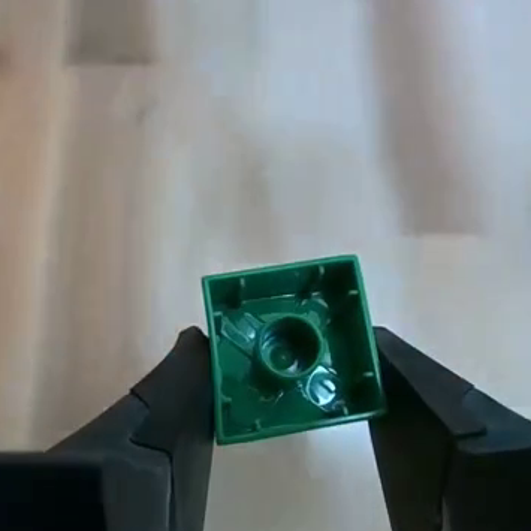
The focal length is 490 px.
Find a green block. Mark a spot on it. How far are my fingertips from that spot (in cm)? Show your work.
Where the fingertips would meet: at (276, 353), depth ≈ 10.9 cm
Green block: at (298, 382), depth ≈ 9.0 cm
Ahead = object depth - fingertip depth = 9.0 - 10.9 = -1.9 cm
Right of the fingertips ≈ 0.2 cm
Down from the fingertips ≈ 0.2 cm
Straight-line distance = √(ahead² + right² + down²) = √((-1.9)² + 0.2² + 0.2²) = 1.9 cm
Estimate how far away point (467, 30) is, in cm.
20.8
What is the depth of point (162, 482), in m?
0.062
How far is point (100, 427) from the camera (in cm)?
6.4
